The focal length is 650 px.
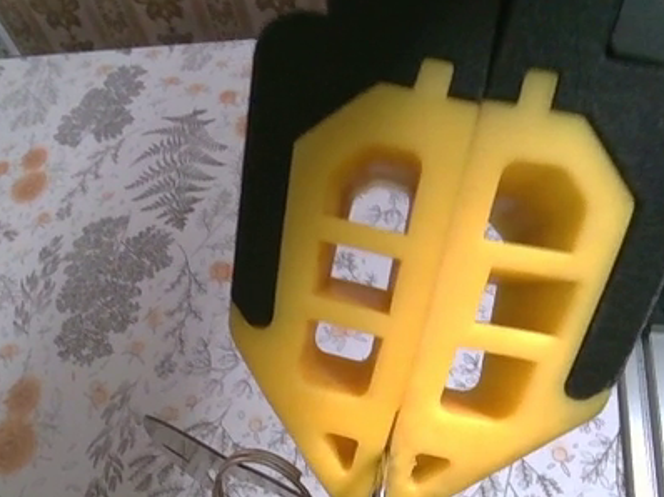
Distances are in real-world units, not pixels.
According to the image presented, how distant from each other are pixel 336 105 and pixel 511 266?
29 millimetres

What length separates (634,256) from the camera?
8.0cm

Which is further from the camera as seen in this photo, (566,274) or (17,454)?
(17,454)

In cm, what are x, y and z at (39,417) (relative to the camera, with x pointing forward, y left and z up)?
(48.2, 22.8, -13.1)

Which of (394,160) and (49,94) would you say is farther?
(49,94)

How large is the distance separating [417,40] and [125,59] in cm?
74.6

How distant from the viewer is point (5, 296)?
56.4cm

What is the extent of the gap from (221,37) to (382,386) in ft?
2.61

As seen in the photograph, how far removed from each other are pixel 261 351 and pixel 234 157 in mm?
549

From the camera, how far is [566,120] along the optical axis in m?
0.08

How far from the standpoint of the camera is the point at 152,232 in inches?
22.87

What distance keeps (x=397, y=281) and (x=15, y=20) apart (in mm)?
919

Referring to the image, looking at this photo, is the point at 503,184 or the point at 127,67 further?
the point at 127,67

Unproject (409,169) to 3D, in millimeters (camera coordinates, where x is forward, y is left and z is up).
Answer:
(84, -10, 10)

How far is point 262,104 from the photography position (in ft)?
0.26

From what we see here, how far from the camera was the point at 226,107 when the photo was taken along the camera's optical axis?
2.201 feet

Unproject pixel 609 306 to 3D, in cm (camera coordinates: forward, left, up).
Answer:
(8.2, -3.4, -0.7)

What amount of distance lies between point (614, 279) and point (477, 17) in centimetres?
3.5

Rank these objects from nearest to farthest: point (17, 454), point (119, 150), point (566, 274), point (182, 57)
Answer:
point (566, 274)
point (17, 454)
point (119, 150)
point (182, 57)

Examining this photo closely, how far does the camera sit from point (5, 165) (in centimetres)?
67.6

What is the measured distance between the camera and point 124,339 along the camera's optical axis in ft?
1.69

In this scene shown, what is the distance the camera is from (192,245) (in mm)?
563

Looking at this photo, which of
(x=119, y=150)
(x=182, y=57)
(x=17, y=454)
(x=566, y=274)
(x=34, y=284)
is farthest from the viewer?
(x=182, y=57)
